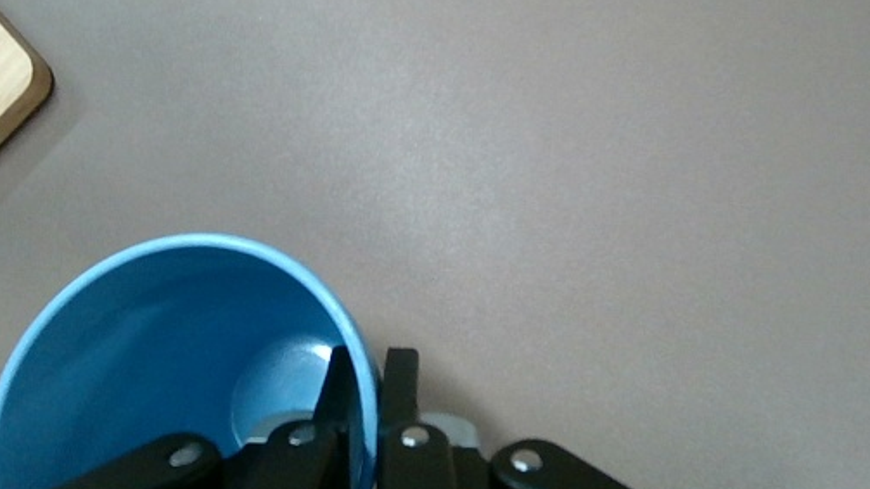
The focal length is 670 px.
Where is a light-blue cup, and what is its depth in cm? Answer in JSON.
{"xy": [135, 381], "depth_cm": 17.1}
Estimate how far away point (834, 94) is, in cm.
23.8
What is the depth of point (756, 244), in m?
0.231
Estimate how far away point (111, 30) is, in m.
0.293
